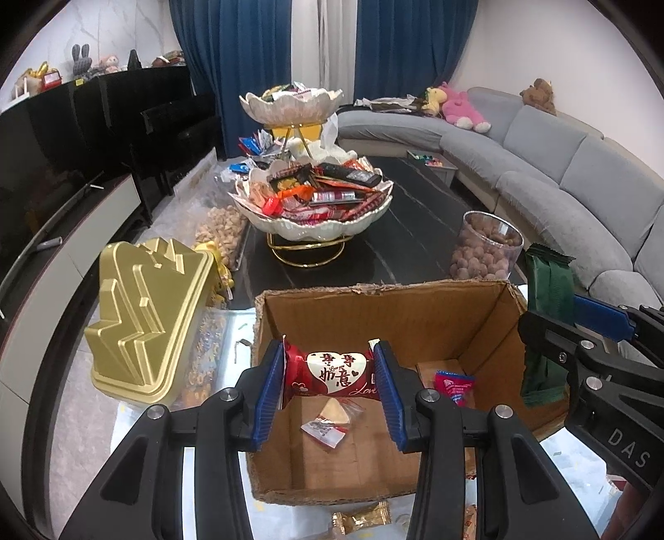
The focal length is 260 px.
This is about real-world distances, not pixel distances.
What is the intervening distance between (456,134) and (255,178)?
5.238 ft

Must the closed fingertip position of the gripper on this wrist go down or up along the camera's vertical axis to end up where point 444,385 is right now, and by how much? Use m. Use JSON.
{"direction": "down", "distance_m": 0.077}

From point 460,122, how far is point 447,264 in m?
1.884

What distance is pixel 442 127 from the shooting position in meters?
1.503

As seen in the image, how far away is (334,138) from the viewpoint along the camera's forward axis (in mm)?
621

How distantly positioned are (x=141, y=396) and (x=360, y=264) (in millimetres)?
383

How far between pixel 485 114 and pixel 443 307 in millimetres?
2376

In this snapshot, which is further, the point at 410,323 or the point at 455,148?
the point at 455,148

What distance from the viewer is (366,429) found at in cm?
24.2

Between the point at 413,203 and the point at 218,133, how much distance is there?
221.3 cm

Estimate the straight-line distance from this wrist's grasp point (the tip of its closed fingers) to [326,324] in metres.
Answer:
0.087

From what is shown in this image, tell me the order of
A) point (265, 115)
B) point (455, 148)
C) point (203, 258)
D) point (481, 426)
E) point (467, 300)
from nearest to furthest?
point (481, 426)
point (467, 300)
point (203, 258)
point (265, 115)
point (455, 148)

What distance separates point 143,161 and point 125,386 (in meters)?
1.661

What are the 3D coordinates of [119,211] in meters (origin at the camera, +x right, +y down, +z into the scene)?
(-1.144, -0.385, 1.005)

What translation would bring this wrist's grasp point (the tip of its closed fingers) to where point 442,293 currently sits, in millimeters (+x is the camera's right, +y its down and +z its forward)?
(97, -25, 73)

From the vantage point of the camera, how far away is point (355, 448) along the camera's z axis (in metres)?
0.226

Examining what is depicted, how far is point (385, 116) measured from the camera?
4.953 feet

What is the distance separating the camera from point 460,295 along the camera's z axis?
20.7cm

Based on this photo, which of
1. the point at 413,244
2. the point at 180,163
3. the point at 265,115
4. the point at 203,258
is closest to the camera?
the point at 203,258

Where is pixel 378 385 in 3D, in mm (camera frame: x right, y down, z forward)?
(21, 43, 99)

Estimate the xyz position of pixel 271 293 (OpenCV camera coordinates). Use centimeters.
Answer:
(-4.4, 0.8, 19.0)

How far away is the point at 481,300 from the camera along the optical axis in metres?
0.215

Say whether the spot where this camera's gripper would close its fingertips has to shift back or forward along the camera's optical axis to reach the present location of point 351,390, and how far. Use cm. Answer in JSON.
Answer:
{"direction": "back", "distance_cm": 2.4}

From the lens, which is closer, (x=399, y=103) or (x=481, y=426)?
(x=481, y=426)

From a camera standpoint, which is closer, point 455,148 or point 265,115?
point 265,115

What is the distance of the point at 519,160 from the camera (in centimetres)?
117.4

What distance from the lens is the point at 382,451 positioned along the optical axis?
0.224 meters
